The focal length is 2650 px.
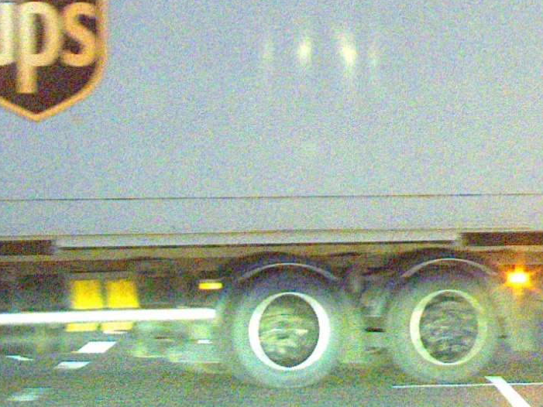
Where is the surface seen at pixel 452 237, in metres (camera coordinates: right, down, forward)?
(1.42, 0.26, 20.74)

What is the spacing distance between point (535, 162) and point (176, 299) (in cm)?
304

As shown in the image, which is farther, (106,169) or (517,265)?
(517,265)

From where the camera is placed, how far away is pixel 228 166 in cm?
2019

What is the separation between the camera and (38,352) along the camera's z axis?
1996 centimetres

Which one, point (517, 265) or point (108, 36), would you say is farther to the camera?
point (517, 265)

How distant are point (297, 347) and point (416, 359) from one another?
1.03 meters

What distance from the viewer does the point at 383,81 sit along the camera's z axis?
2057 cm

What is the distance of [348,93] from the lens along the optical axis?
67.2ft

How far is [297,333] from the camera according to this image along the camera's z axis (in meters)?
20.4

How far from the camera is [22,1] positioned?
19759 millimetres

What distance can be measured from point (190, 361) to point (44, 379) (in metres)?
2.53

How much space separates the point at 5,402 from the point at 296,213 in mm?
2799

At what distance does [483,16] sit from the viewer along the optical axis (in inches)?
820

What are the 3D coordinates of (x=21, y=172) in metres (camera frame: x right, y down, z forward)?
(-1.86, -0.23, 19.74)

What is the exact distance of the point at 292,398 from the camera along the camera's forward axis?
19677 millimetres

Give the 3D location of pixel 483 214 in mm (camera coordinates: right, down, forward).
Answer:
(1665, 85, 20782)

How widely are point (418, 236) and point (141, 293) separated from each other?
221 centimetres

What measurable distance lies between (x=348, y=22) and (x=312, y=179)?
1.25 meters

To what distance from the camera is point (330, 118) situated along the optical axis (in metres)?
20.4
